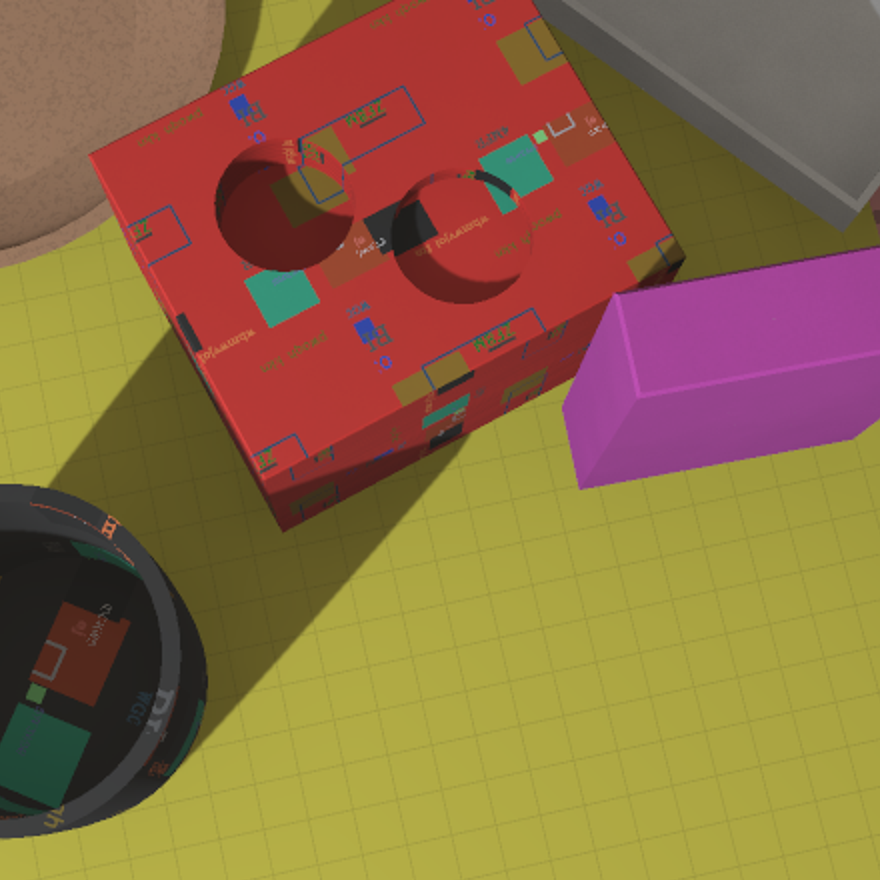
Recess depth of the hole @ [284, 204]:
15 millimetres
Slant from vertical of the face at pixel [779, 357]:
89°
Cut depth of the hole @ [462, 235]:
6 millimetres
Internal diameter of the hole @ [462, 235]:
31 millimetres
